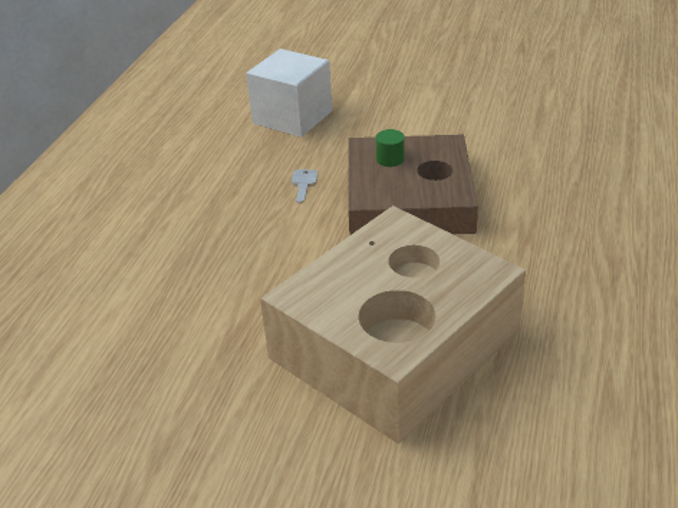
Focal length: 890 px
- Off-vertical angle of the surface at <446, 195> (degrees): 90
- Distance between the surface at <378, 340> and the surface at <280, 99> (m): 0.323
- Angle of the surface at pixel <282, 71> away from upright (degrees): 90
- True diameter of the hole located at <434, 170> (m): 0.028
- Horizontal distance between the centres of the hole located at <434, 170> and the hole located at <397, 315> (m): 0.194
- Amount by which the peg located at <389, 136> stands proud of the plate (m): 0.020
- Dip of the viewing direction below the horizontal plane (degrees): 39
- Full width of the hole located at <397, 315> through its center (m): 0.045
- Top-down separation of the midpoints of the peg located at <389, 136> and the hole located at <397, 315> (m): 0.208
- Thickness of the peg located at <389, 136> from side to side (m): 0.022
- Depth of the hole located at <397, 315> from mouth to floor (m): 0.023
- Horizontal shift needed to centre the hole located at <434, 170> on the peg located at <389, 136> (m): 0.038
